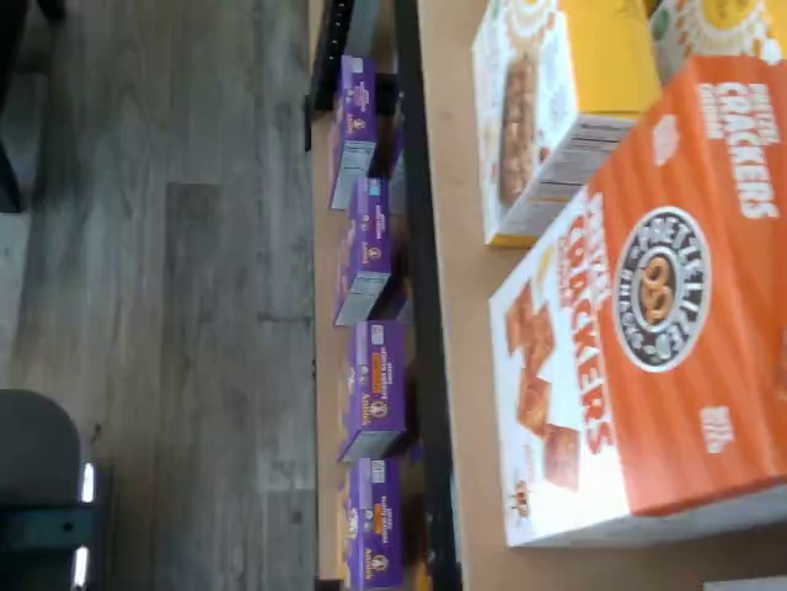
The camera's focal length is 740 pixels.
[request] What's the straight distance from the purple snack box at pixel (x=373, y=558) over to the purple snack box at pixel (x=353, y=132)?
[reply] About 0.547 m.
